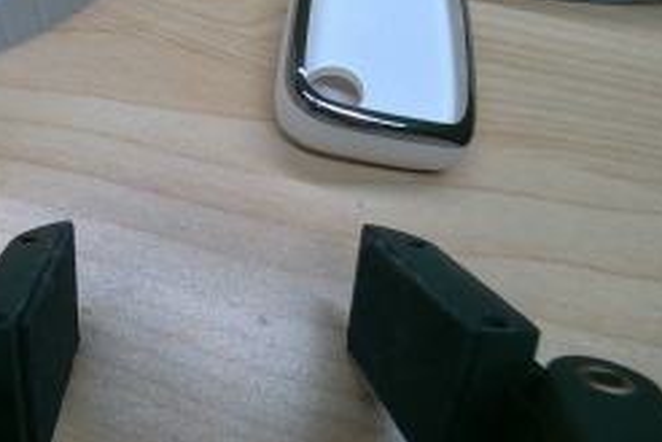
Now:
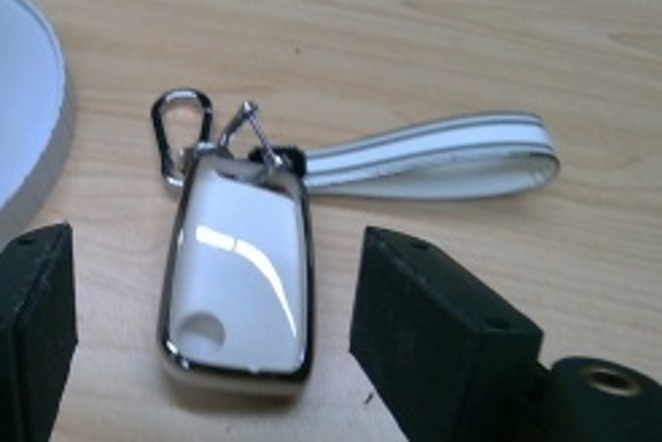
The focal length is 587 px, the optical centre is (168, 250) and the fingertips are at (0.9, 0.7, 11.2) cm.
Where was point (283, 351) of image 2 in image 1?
[439, 110]
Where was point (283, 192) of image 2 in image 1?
out of view
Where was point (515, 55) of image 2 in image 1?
out of view
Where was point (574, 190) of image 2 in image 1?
out of view
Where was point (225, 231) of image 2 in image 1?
out of view
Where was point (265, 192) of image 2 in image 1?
out of view
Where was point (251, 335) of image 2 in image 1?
[397, 96]
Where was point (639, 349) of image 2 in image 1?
out of view
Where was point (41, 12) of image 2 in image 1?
out of view
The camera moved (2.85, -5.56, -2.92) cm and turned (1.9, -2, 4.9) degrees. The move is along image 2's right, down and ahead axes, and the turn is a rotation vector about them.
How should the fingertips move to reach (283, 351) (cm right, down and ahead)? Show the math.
Match in image 1: (439, 110)
Lens distortion: small
Corrected for the turn = (439, 110) rotated by (-1.9, 2, -4.9) degrees = (450, 105)
Shift in y = 105 - 351 = -246 px
Pixels from centre = 105 - 250 = -145 px
Depth = (focal length × move down - pixels from centre × move ahead) / shift = (587 × (-5.56) - (-145) × (-2.92)) / (-246) = (-3263.72 - 423.4) / (-246) = -3687.12 / (-246) = 15.0 cm
Right of the camera = (x - centre x) × depth / focal length = (283 - 168) × 15.0 / 587 = 2.9 cm
Down from the camera = (y - centre y) × depth / focal length = (351 - 250) × 15.0 / 587 = 2.6 cm
Offset = (right, down, depth) - fingertips = (2.9, 2.6, 15.0) - (0.9, 0.7, 11.2) = (2.0, 1.9, 3.8) cm
Would closing now pinch that exact spot? no
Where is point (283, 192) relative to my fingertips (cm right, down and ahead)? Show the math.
Match in image 1: out of view, so can't triangulate
Depth ≈ 17.1 cm
Right of the camera = (x - centre x) × depth / focal length = (283 - 168) × 17.1 / 587 = 3.4 cm
Down from the camera = (y - centre y) × depth / focal length = (192 - 250) × 17.1 / 587 = -1.7 cm
Offset = (right, down, depth) - fingertips = (3.4, -1.7, 17.1) - (0.9, 0.7, 11.2) = (2.5, -2.4, 5.9) cm
Would closing now pinch that exact spot? no
